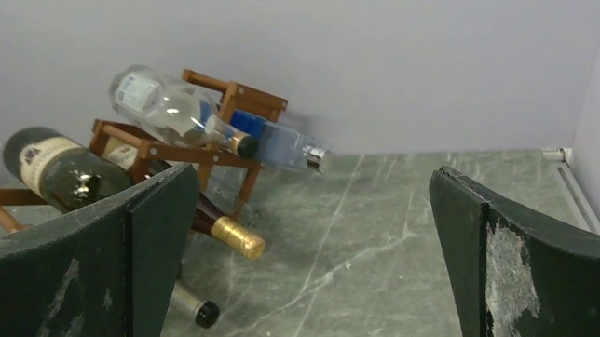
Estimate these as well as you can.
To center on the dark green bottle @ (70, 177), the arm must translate left.
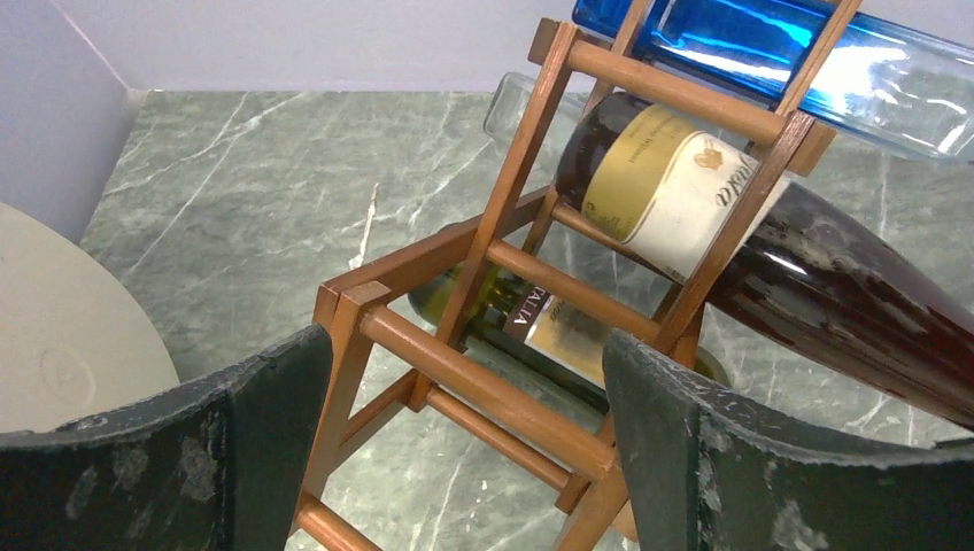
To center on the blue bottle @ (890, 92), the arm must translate right.
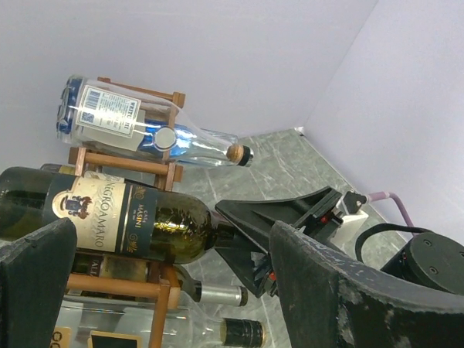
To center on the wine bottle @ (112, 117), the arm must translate left.
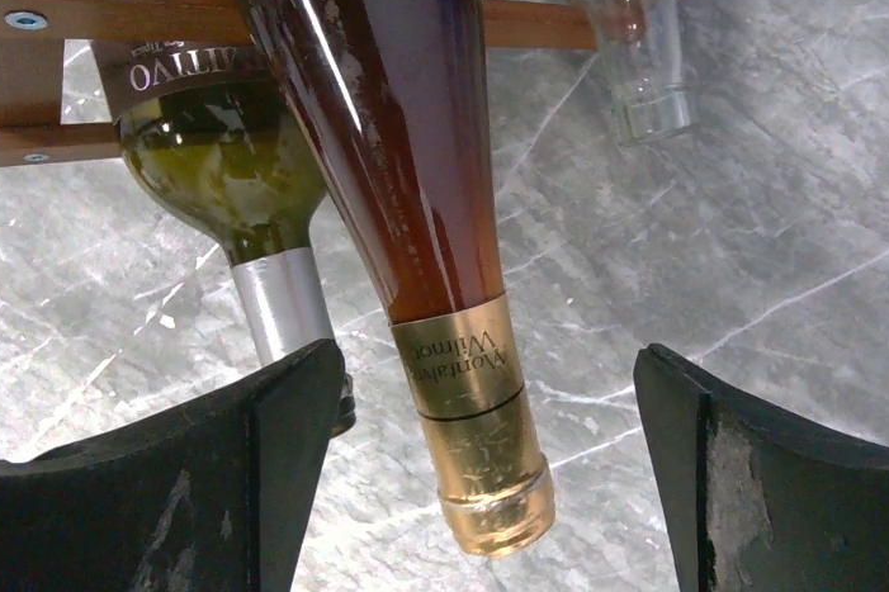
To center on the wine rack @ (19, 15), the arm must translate left.
